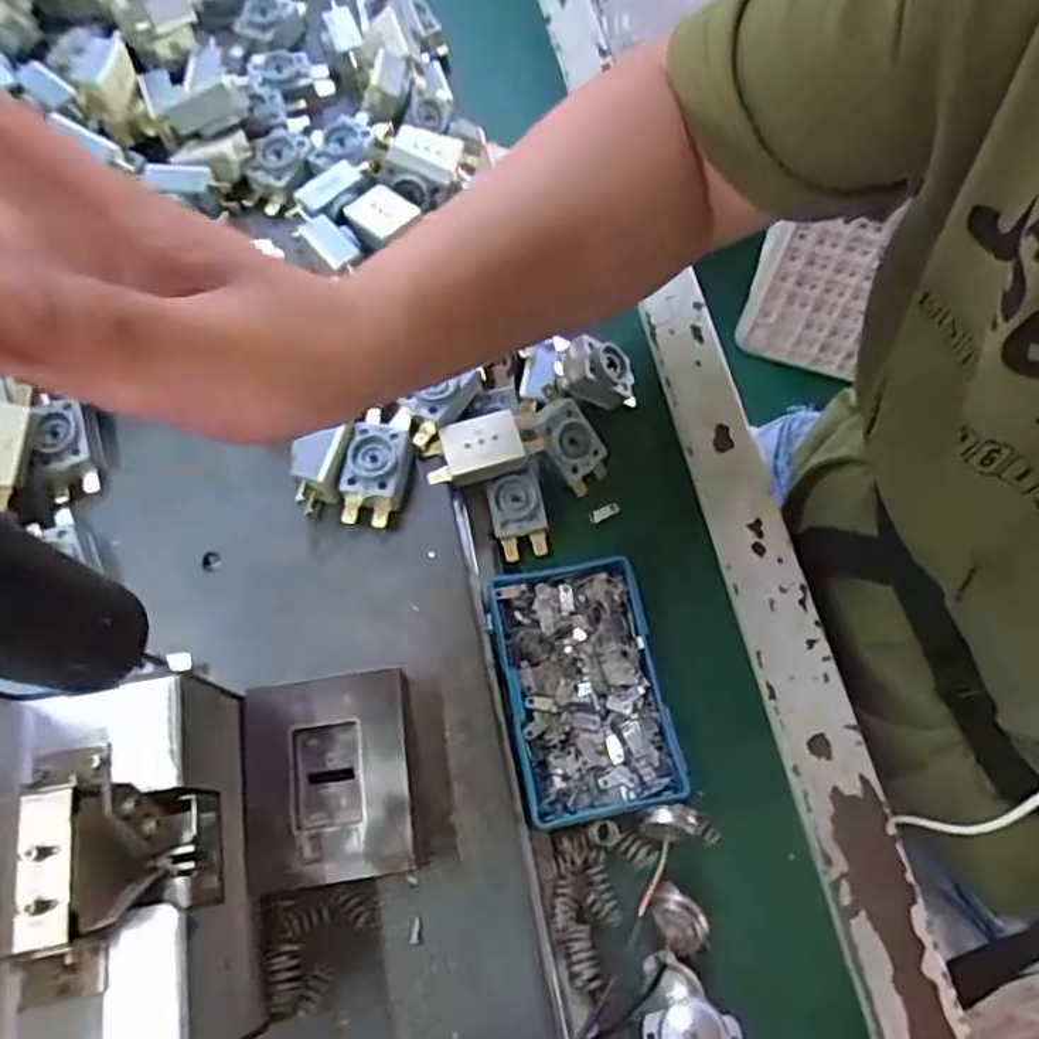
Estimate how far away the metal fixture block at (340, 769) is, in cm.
32.8
